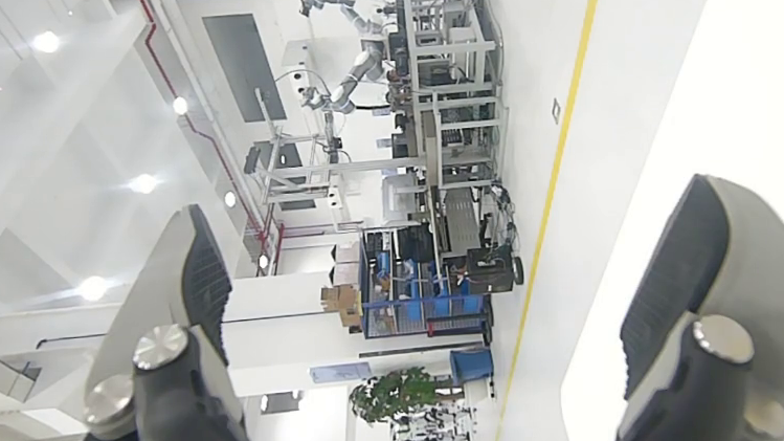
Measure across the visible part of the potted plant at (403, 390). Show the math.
Actual size: about 128.5 cm
Opposite edges: (352, 408), (442, 378)
Size in pixels = sqrt((442 - 352)^2 + (408 - 378)^2) = 95 px
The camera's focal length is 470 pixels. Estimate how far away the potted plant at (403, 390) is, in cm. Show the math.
Distance from the camera = focal length * actual size / size in pixels = 470 * 128.5 / 95 = 635.7 cm
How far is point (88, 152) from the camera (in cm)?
499.2
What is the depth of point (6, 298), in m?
4.278
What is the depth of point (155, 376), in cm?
7.7
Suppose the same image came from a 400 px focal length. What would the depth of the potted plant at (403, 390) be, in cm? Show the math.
Distance from the camera = focal length * actual size / size in pixels = 400 * 128.5 / 95 = 541.1 cm
